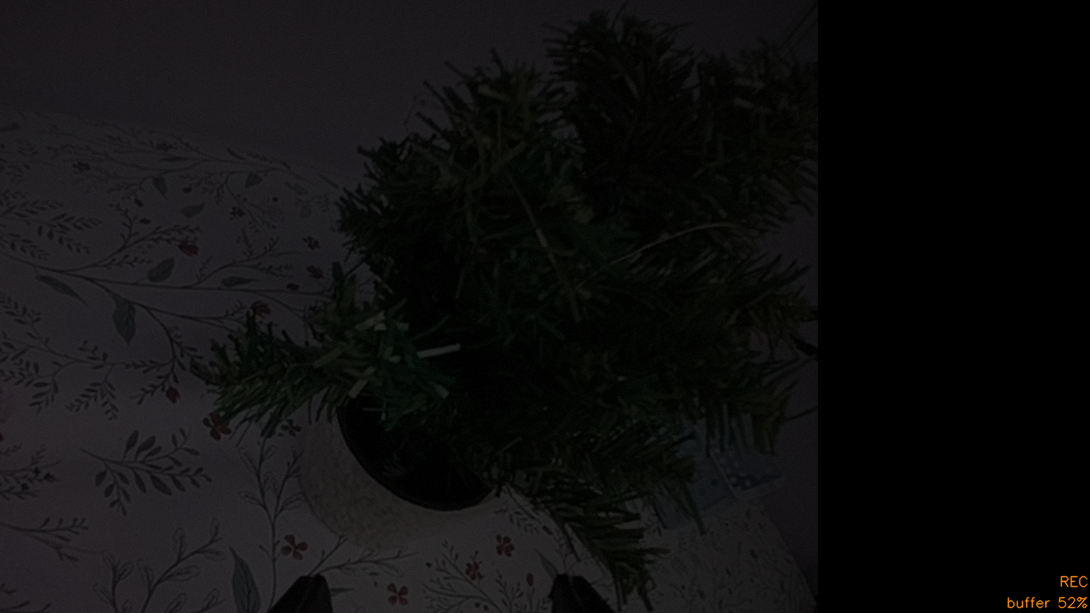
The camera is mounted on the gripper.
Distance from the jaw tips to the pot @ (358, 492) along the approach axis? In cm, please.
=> 11.0 centimetres
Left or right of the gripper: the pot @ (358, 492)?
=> left
